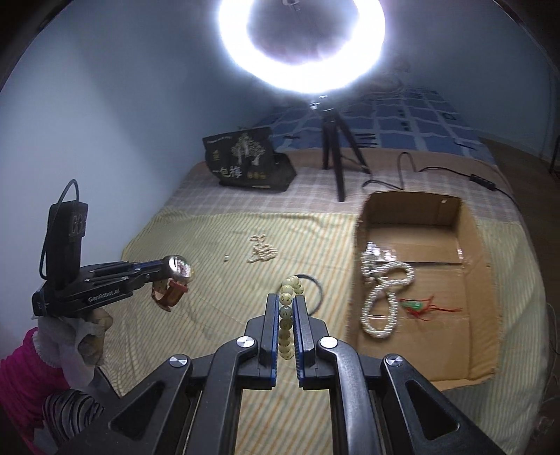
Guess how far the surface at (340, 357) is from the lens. 7.0 cm
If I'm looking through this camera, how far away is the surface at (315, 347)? 7.8 cm
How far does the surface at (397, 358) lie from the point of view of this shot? 6.6 cm
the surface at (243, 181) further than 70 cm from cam no
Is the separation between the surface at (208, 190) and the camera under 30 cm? no
